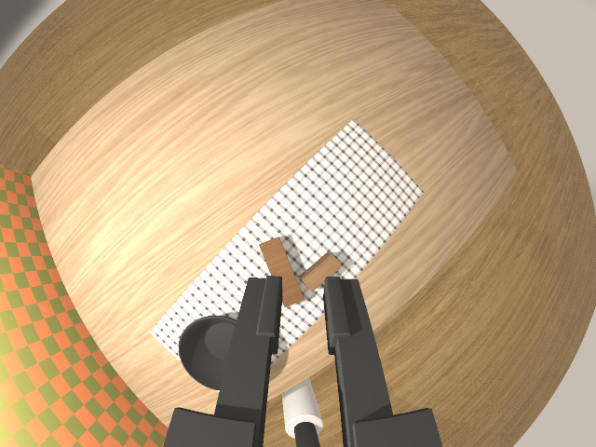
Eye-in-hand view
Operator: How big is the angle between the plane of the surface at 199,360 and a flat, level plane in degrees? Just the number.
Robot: 60
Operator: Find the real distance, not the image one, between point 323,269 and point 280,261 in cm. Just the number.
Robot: 7.8
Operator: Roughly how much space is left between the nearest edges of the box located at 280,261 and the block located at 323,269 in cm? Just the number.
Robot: 0.8
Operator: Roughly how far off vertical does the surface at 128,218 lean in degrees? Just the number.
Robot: 90
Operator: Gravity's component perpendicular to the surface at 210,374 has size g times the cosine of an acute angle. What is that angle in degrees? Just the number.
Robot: 65
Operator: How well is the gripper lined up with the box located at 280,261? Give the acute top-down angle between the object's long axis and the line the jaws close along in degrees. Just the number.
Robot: 67
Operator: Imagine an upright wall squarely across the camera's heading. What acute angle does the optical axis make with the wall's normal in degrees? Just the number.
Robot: 83
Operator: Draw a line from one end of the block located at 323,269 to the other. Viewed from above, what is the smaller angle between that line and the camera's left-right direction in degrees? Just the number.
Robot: 40
